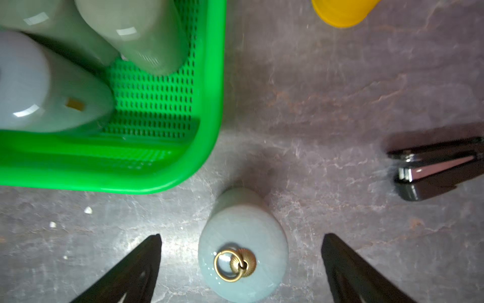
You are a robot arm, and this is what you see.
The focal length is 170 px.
To move the green basket at pixel (x=130, y=183) closer to the middle of the picture, which way would it have to go, left or right?
A: left
B: right
-> B
If the image is split into two equal columns numbered 0 and 1 from the right, which holds the green basket at pixel (x=130, y=183), column 0 or column 1?
A: column 1
B: column 0
-> A
